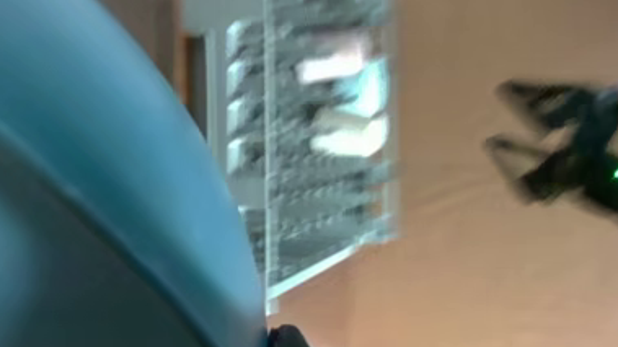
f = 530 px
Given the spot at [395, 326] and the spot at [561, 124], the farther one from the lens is the spot at [395, 326].
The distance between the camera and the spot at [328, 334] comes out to 100.2 cm.
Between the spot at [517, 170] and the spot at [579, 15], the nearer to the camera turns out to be the spot at [517, 170].
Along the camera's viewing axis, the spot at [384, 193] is 104.3 cm out.
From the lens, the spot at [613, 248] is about 95.3 cm away.
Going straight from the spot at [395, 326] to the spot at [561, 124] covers 66.8 cm.
